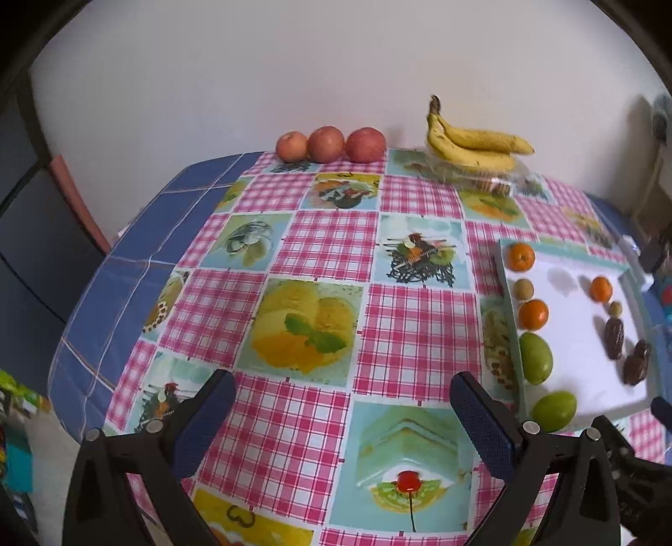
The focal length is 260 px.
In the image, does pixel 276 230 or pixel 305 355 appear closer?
pixel 305 355

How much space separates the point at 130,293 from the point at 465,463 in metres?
0.495

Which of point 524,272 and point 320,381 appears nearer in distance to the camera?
point 320,381

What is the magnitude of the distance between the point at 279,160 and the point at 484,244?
1.461ft

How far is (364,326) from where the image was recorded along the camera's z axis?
10.05 inches

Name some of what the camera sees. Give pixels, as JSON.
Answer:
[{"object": "tray", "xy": [580, 349]}]

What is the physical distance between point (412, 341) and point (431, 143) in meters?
0.311

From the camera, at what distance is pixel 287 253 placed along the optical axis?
325 mm

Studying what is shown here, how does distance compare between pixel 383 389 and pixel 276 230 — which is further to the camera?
pixel 276 230

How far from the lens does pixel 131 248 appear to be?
1.289 feet

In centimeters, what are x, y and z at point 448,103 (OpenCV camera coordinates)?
(21.5, -38.4, 37.5)

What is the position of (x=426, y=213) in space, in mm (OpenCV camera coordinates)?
(121, -115, 336)

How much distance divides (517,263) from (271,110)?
0.570 m

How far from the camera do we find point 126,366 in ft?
0.799

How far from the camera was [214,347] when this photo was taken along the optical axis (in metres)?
0.255

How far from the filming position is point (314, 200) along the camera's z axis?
37.9 cm

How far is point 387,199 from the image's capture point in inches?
14.31

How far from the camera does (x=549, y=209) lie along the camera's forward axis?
0.340 metres
